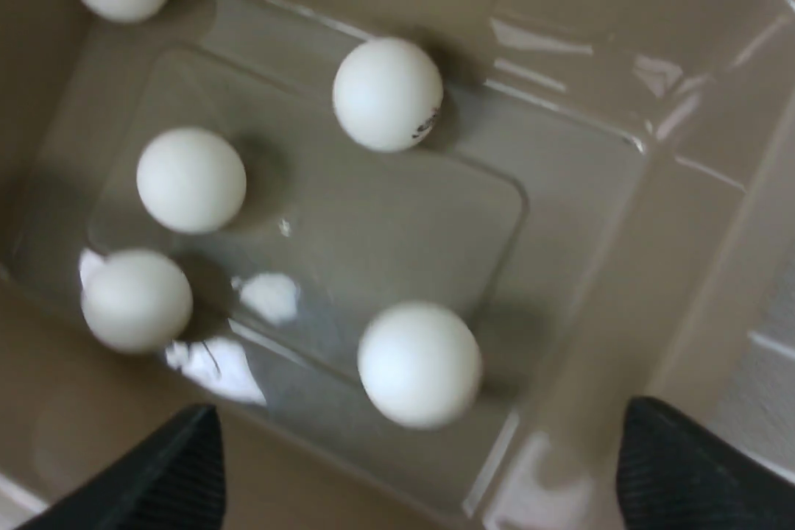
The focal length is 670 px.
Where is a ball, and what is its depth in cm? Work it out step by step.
Location: (386, 85)
Opposite edges: (362, 144), (412, 43)
Size in the image = sqrt((412 - 362)^2 + (144 - 43)^2) = 113 px
Actual size ≈ 3.9 cm
Depth = focal length * actual size / size in the image = 670 * 3.9 / 113 = 23.1 cm
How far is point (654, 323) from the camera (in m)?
0.184
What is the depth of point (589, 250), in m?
0.253
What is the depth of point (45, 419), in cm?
22.6
